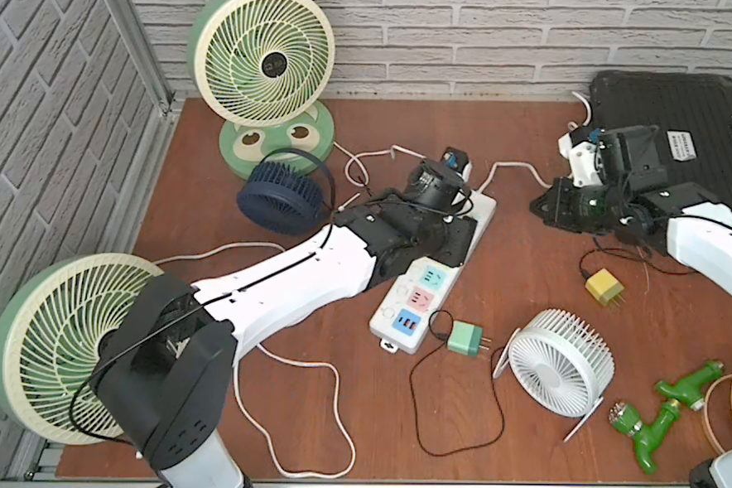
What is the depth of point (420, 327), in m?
0.895
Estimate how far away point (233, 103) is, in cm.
94.5
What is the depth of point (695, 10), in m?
1.108
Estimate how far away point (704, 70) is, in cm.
122.1
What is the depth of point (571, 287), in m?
0.970
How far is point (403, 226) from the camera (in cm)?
67.2
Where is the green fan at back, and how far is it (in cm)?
(262, 51), 93.0 cm
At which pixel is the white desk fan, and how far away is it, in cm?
(560, 363), 76.7 cm
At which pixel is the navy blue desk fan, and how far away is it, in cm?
(279, 196), 92.9 cm
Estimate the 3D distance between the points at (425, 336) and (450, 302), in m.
0.072
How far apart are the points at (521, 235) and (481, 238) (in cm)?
6.9
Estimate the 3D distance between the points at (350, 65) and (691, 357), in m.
0.793
